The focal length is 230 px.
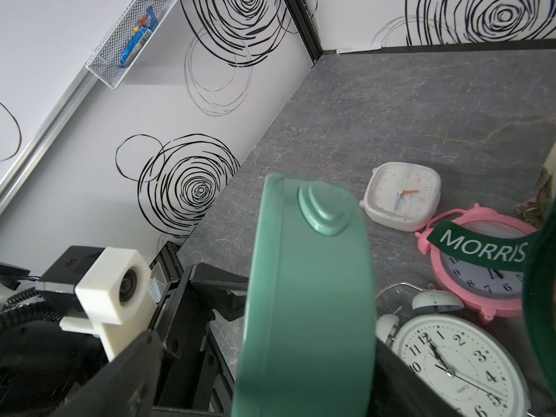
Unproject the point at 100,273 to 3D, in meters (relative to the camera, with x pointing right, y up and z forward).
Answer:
(-0.096, -0.032, 0.116)

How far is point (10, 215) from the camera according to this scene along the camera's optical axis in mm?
456

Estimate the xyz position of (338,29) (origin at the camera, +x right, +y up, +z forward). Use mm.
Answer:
(161, 458, 658)

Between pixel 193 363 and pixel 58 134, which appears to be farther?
pixel 58 134

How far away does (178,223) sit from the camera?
2.331 ft

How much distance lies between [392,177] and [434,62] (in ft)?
0.89

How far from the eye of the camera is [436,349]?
10.77 inches

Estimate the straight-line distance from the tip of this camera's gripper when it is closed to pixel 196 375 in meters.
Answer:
0.12

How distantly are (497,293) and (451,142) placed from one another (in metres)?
0.23

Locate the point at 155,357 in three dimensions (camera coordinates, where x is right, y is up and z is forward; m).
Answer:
(-0.049, -0.055, 0.088)

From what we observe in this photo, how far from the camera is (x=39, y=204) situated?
480mm

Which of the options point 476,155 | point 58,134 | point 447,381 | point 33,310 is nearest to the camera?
point 33,310

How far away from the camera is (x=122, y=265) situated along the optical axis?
0.402ft

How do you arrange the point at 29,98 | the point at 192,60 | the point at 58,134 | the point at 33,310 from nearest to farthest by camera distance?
the point at 33,310 → the point at 29,98 → the point at 58,134 → the point at 192,60

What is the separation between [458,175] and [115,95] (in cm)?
67.4

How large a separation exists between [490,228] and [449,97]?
25.1 cm

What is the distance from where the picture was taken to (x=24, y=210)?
0.47 metres

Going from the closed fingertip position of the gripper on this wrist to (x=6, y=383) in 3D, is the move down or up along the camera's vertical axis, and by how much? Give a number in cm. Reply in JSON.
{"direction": "down", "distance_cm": 5.2}

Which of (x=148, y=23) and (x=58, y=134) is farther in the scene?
(x=58, y=134)

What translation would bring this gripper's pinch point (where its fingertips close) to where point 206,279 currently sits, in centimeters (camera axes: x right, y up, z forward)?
(-5.1, -0.5, 9.3)

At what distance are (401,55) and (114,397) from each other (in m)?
0.68

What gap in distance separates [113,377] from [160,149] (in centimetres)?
62.7

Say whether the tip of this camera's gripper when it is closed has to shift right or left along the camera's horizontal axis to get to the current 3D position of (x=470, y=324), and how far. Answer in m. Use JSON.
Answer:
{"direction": "right", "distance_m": 0.206}

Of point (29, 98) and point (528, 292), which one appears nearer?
point (528, 292)

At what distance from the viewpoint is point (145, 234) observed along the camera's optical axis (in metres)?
0.66

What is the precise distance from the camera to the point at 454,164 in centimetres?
38.8

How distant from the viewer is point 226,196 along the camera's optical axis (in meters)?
0.66
